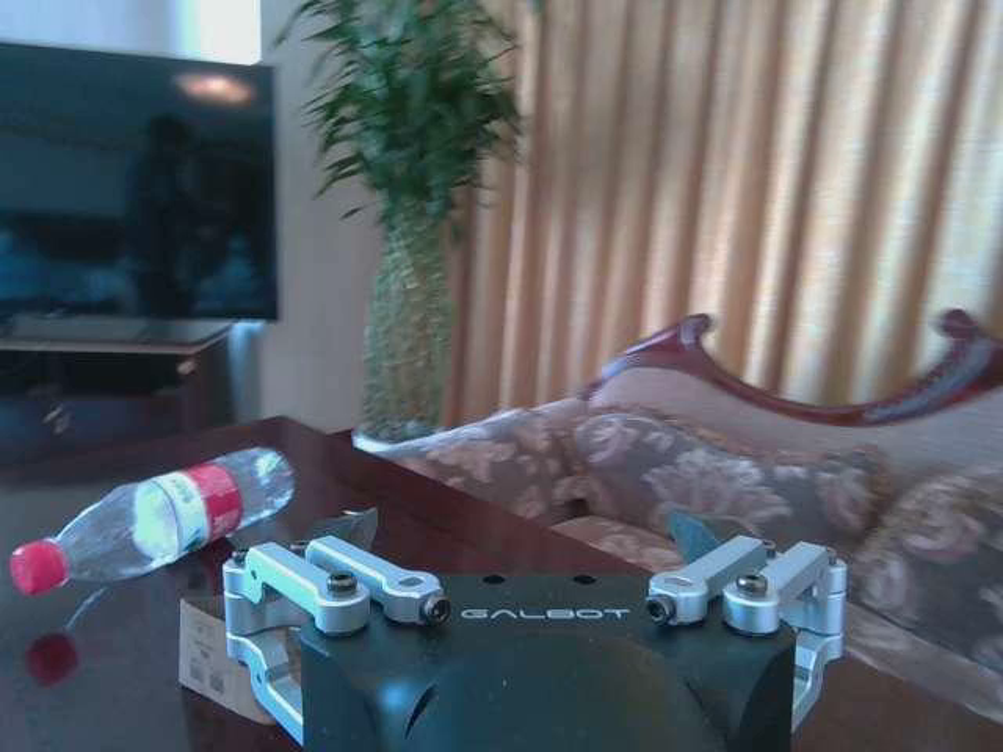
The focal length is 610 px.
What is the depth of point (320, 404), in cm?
293.5
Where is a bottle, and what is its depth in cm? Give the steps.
Position in the image: (157, 517)
Endpoints: (136, 481), (168, 564)
Size in pixels = √((168 - 136)² + (564 - 481)²) = 89 px
True size ≈ 6.6 cm
Distance = focal length × true size / size in pixels = 610 × 6.6 / 89 = 45.2 cm
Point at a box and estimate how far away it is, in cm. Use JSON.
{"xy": [199, 649], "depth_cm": 33.1}
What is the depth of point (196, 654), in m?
0.333
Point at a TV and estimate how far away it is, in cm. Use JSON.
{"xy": [133, 174], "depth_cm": 216.3}
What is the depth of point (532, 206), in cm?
256.5
